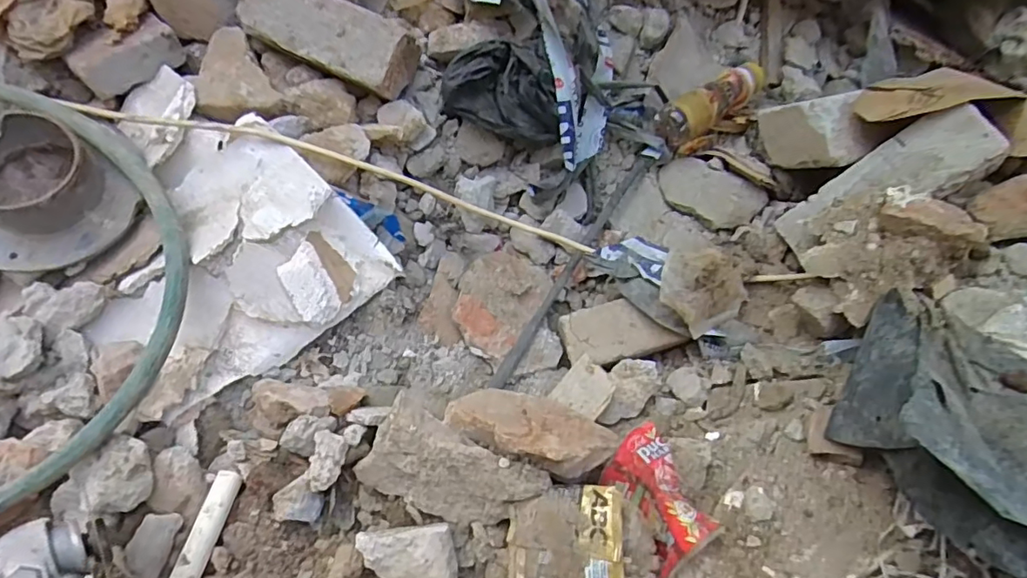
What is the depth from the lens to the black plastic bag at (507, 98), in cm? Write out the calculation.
Edges: (440, 92), (554, 92)
Real span across the view ≈ 13.3 cm
Span in the image = 554 − 440 = 114 px
Focal length ≈ 560 px
Depth = focal length × real span ÷ span in the image = 560 × 13.3 ÷ 114 = 65.3 cm
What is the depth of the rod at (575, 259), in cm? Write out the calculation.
Edges: (647, 156), (492, 387)
Real span across the view ≈ 32.9 cm
Span in the image = √((647 − 492)² + (387 − 156)²) = 278 px
Depth = focal length × real span ÷ span in the image = 560 × 32.9 ÷ 278 = 66.3 cm
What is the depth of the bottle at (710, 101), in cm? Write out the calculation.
Edges: (657, 132), (765, 73)
Real span across the view ≈ 15.1 cm
Span in the image = √((765 − 657)² + (132 − 73)²) = 123 px
Depth = focal length × real span ÷ span in the image = 560 × 15.1 ÷ 123 = 68.7 cm
